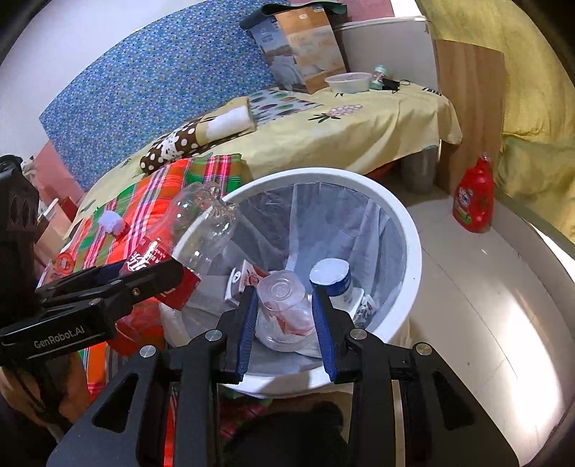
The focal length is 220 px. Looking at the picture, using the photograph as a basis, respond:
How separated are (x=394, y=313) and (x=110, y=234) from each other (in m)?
0.440

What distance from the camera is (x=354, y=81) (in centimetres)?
75.7

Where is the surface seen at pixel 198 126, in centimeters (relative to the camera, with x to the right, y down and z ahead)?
(-29.5, -40.0, 68.2)

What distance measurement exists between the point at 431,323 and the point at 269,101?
123.0 centimetres

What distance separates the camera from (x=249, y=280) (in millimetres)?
267

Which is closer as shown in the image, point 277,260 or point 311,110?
point 277,260

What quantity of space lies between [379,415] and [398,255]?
0.161 meters

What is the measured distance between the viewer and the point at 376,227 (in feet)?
0.721

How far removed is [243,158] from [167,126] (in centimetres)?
105.7

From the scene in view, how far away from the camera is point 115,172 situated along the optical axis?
43.11 inches

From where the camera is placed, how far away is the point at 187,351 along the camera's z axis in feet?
0.212

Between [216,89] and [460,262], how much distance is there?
1.584 meters

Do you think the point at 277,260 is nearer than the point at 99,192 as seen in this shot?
Yes

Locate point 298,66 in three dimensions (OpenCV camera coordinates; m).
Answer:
(0.087, -0.859, 0.862)

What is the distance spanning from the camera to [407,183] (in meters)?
0.848

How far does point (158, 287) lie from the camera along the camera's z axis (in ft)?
0.397

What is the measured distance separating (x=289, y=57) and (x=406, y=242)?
1.162 meters

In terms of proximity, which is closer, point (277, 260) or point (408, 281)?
point (408, 281)

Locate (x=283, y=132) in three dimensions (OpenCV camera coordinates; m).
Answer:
(0.008, -0.315, 0.607)

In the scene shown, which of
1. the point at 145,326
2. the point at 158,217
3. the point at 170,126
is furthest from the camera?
the point at 170,126

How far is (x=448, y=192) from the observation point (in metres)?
0.792

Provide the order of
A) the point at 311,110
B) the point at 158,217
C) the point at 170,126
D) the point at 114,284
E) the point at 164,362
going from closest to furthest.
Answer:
the point at 164,362
the point at 114,284
the point at 158,217
the point at 311,110
the point at 170,126

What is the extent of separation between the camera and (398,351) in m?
0.067
